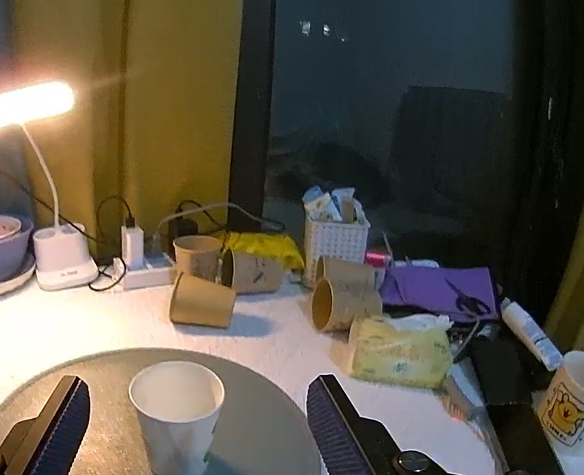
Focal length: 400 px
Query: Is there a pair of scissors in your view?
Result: Yes, there are scissors with dark handles on the right side of the table.
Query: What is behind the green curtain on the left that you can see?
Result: The curtain on the left is yellow, not green.
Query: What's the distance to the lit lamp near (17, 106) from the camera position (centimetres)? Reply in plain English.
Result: Seen from the camera, the lit lamp near (17, 106) lies at a depth of 39.3 cm.
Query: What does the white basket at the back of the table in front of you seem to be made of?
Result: Plastic
